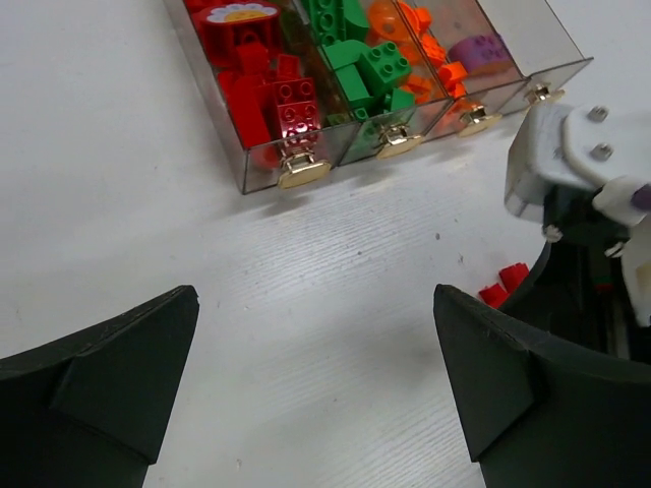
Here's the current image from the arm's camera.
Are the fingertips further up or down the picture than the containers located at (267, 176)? down
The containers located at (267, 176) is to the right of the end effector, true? no
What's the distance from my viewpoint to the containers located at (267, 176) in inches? about 11.1in
